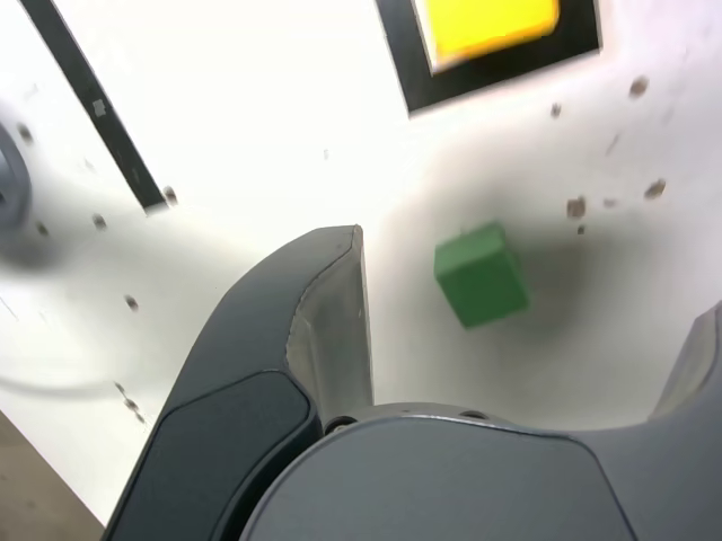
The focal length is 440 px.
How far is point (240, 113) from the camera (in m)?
0.257
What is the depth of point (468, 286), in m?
0.239
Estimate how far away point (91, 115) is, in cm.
27.4
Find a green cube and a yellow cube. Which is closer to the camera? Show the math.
Green cube: at (482, 274), depth ~ 23.4 cm
Yellow cube: at (489, 25), depth ~ 20.0 cm
Comparison: 20.0 < 23.4
Closer: yellow cube
